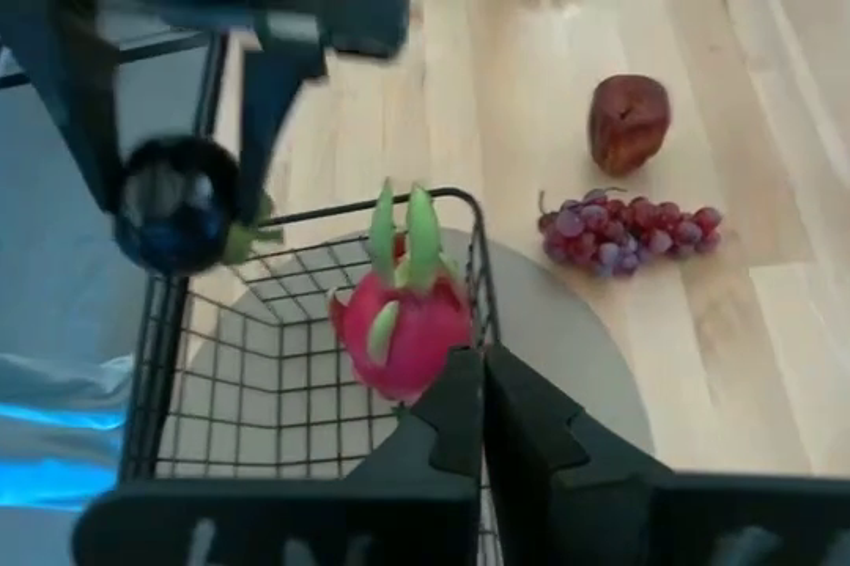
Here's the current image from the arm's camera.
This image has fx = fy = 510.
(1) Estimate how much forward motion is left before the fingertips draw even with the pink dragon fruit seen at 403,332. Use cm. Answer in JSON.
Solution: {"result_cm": 18.7}
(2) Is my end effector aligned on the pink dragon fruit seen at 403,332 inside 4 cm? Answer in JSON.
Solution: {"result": false}
